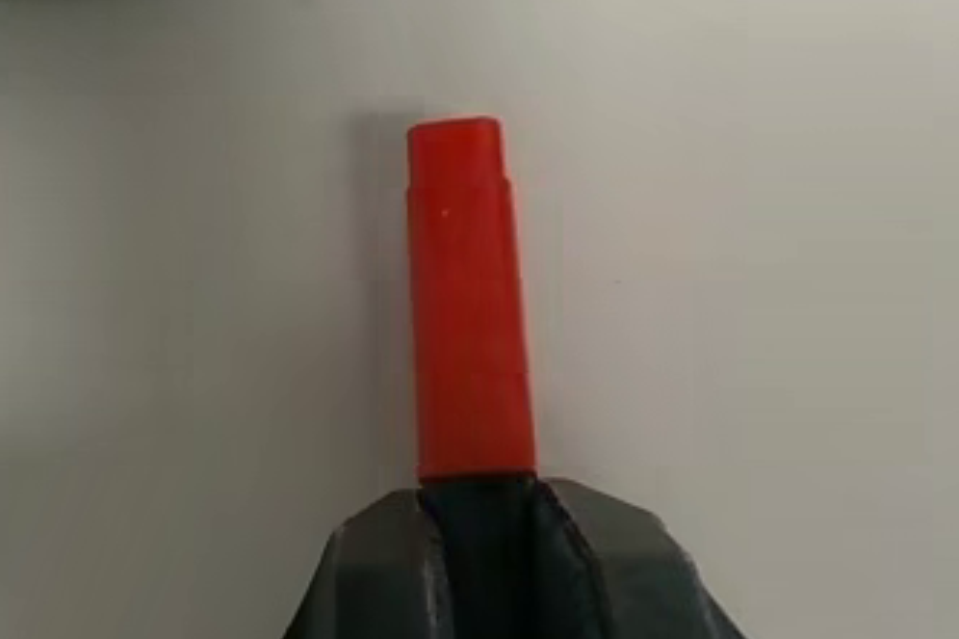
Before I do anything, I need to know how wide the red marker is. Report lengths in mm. 10
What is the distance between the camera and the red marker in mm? 103
